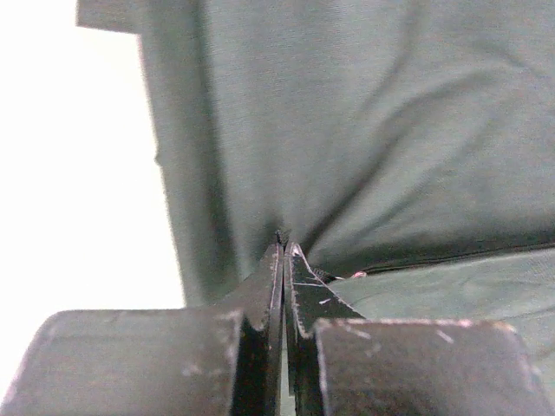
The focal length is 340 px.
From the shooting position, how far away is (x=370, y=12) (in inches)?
6.14

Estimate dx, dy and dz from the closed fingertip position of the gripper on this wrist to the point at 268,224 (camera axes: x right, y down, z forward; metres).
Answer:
(-0.008, -0.011, 0.030)

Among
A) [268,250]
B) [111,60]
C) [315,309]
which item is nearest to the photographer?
[315,309]

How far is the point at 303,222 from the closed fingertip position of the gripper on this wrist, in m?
0.04

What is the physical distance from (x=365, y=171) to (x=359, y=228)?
31 millimetres

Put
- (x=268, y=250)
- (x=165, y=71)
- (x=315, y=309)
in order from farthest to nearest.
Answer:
(x=165, y=71), (x=268, y=250), (x=315, y=309)

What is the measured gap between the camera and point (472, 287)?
18.7cm

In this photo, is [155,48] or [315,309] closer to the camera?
[315,309]

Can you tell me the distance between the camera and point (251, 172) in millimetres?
173

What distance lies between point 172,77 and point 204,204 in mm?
64

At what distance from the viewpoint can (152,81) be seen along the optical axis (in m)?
0.16

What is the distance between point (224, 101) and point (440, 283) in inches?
5.90

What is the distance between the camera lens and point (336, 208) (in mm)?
180

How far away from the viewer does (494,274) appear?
184mm

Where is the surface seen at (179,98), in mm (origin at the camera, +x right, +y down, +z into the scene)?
(-50, -54, 165)

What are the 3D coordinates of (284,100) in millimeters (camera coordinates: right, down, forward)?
(1, -53, 166)

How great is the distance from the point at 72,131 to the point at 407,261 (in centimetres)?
23.9

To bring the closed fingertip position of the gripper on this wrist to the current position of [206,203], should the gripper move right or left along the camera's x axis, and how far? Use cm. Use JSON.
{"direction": "left", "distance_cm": 4.0}

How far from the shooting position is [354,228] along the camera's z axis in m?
0.18

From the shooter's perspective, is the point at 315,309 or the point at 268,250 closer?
the point at 315,309

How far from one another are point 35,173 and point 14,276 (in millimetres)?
79

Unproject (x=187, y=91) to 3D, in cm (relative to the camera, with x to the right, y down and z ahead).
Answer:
(-4.6, -5.7, 16.5)

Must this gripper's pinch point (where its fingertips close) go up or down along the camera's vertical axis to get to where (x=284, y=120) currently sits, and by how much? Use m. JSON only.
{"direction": "up", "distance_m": 0.063}

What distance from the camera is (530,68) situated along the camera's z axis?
0.530 ft

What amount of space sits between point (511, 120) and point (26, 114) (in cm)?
30.3

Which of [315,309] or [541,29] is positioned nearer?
[315,309]

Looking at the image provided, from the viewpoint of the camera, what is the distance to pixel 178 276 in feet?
0.84
